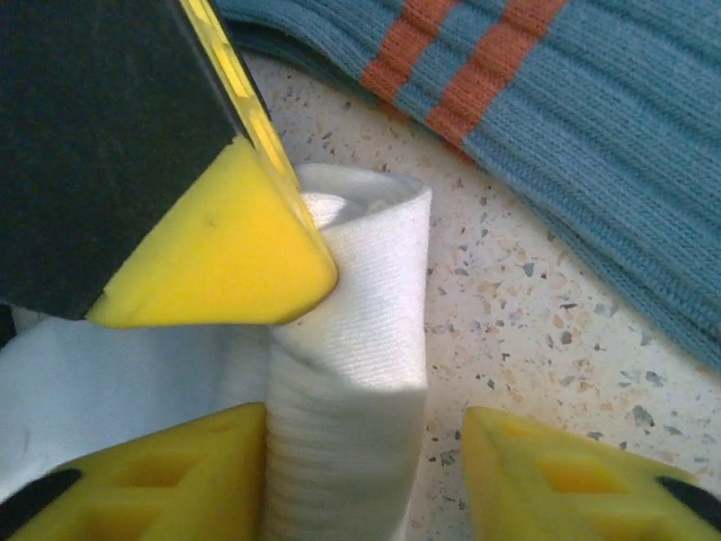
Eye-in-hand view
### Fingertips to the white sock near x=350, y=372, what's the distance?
Around 0.018 meters to the white sock near x=350, y=372.

